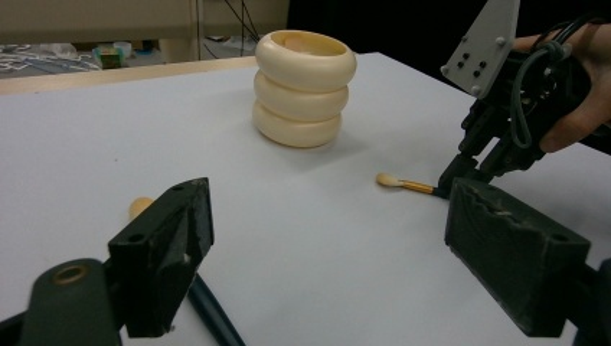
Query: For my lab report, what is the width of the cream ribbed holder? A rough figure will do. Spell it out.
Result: Ninety-five millimetres.
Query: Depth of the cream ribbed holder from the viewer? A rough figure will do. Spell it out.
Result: Two hundred eighty millimetres.
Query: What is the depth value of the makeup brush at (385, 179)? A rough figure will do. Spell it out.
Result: Three hundred ten millimetres.
